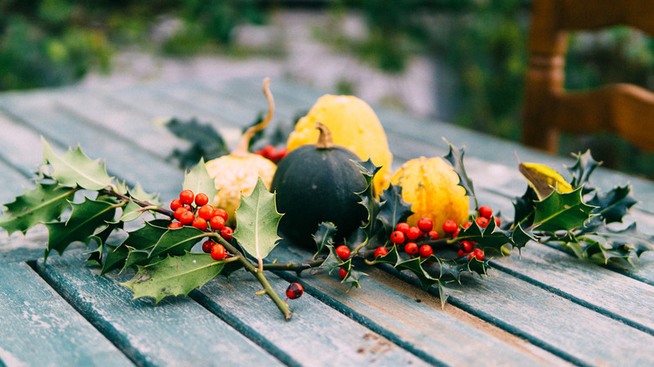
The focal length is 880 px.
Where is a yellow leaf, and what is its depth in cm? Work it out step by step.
Pixel: (543, 179)
Edge pixels: (518, 167), (571, 191)
Span in the image = sqrt((571 - 518)^2 + (191 - 167)^2) = 58 px
Real span: about 3.8 cm
Distance from the camera = focal length * real span / span in the image = 880 * 3.8 / 58 = 57.7 cm
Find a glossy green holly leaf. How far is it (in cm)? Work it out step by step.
Pixel: (173, 276)
Edge pixels: (121, 284), (225, 261)
Span in the image = sqrt((225 - 121)^2 + (284 - 261)^2) = 107 px
Real span: about 6.0 cm
Distance from the camera = focal length * real span / span in the image = 880 * 6.0 / 107 = 49.3 cm
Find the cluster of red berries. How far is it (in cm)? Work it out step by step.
Pixel: (201, 219)
Edge pixels: (179, 193), (226, 255)
Span in the image = sqrt((226 - 179)^2 + (255 - 193)^2) = 78 px
Real span: about 4.7 cm
Distance from the camera = focal length * real span / span in the image = 880 * 4.7 / 78 = 53.0 cm
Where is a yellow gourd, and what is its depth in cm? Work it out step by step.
Pixel: (241, 167)
Edge pixels: (227, 222), (269, 80)
Span in the image = sqrt((269 - 227)^2 + (222 - 80)^2) = 148 px
Real span: about 10.1 cm
Distance from the camera = focal length * real span / span in the image = 880 * 10.1 / 148 = 60.1 cm
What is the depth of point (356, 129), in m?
0.635
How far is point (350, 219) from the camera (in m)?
0.568
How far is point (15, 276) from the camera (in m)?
0.541
